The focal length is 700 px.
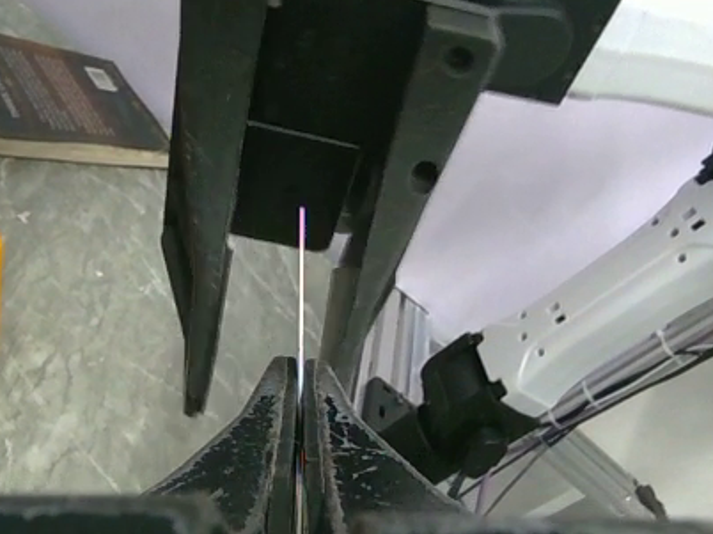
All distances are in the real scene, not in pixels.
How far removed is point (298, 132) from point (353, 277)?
4.6 cm

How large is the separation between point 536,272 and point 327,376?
2.359ft

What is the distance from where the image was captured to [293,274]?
2.326 ft

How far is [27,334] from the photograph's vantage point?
429mm

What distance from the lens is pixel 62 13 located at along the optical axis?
0.719 m

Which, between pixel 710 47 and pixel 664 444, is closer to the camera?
pixel 710 47

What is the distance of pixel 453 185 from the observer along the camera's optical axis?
30.51 inches

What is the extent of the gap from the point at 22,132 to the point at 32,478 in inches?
11.07

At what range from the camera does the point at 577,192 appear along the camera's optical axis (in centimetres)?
76.0

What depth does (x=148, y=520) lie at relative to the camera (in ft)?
0.106

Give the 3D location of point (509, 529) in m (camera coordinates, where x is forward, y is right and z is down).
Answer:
(0.034, 0.007, 0.013)

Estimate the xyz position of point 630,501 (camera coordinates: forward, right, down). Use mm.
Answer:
(963, 374, 321)

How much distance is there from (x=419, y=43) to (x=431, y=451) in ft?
1.363

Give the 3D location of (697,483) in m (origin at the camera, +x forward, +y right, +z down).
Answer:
(1.120, 0.539, 0.343)

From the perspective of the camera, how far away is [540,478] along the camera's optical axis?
3.006 ft

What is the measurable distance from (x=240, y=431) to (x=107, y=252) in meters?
0.465

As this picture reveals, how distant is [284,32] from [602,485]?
2.923 feet

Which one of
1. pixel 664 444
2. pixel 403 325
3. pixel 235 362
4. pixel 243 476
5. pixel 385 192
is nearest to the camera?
pixel 243 476

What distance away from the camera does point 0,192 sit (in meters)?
0.489

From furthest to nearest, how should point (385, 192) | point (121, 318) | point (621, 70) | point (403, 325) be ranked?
point (403, 325) → point (121, 318) → point (621, 70) → point (385, 192)

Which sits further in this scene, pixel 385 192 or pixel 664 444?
pixel 664 444

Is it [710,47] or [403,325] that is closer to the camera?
[710,47]

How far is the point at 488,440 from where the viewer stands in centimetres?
50.9
